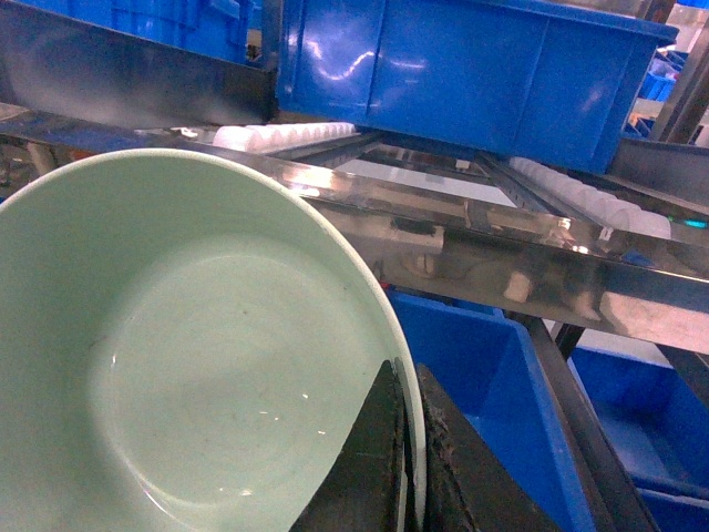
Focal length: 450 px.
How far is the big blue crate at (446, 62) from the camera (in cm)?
61.1
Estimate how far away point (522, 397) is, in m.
0.535
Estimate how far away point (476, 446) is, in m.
0.072
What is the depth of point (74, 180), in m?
0.092
